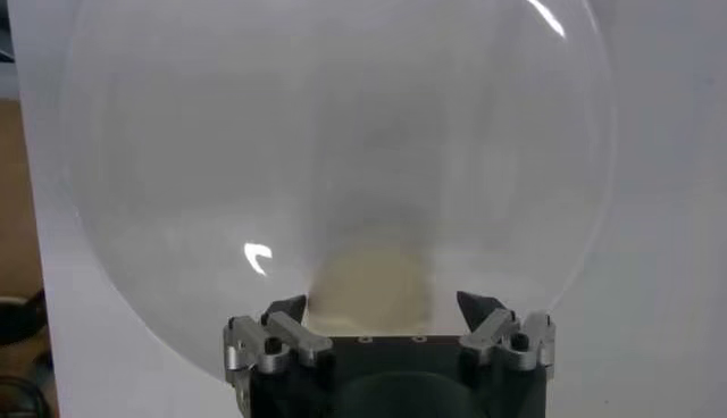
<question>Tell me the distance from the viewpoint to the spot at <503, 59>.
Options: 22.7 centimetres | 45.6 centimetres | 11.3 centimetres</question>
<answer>22.7 centimetres</answer>
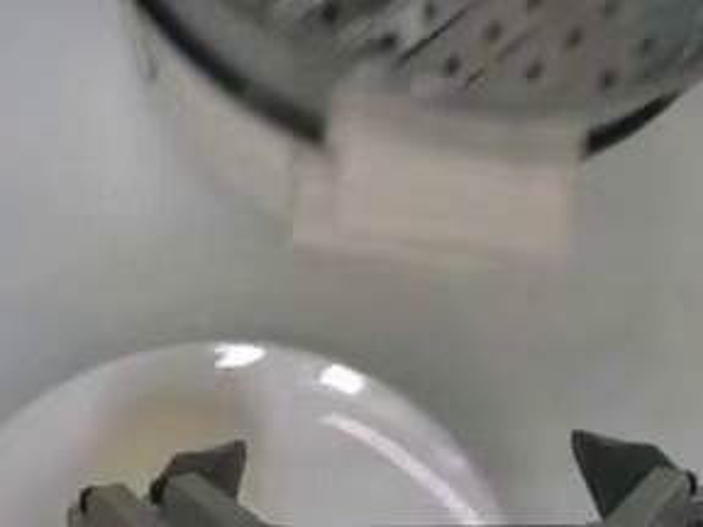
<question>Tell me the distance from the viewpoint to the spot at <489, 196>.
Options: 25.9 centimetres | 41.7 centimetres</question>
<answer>25.9 centimetres</answer>
